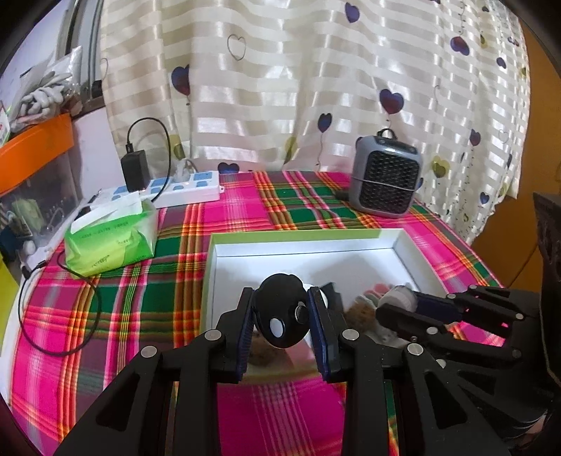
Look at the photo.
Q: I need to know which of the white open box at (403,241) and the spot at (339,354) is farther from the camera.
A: It's the white open box at (403,241).
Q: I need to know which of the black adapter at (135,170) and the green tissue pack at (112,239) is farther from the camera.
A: It's the black adapter.
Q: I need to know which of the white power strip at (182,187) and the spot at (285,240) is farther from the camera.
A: It's the white power strip at (182,187).
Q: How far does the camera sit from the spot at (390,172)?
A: I'd estimate 29.8 cm.
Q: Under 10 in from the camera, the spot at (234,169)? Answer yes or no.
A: no
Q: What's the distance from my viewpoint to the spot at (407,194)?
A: I'd estimate 31.0 cm.
